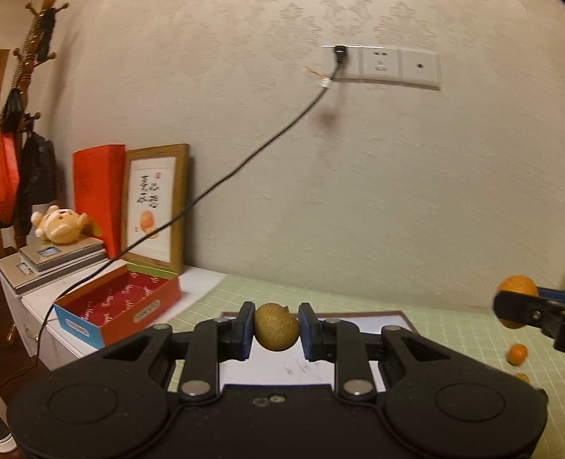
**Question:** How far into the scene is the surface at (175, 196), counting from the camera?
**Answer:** 67.3 cm.

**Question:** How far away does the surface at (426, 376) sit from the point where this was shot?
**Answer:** The depth is 5.8 cm.

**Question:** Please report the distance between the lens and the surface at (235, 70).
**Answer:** 60.5 cm or so.

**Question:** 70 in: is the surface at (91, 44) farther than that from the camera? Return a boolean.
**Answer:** False

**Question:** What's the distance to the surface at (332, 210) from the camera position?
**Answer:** 60.9 cm, roughly.

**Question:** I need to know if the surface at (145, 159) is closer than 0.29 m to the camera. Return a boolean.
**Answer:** False

